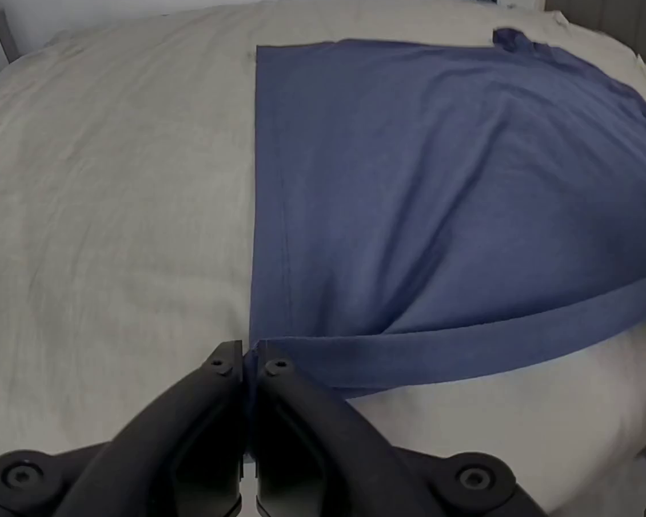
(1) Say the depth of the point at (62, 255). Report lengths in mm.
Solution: That's 187 mm.
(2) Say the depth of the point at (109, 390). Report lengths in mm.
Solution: That's 143 mm.
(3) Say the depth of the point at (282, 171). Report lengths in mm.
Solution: That's 239 mm.
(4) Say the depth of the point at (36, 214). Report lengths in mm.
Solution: That's 207 mm.
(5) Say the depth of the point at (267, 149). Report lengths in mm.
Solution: That's 257 mm.
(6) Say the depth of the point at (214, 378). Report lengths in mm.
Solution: That's 87 mm.
